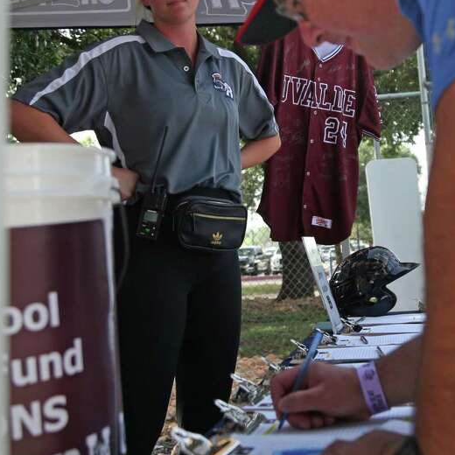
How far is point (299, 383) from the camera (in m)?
1.454
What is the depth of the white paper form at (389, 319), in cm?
322.4
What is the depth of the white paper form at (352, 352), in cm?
215.3
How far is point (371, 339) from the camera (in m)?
2.525
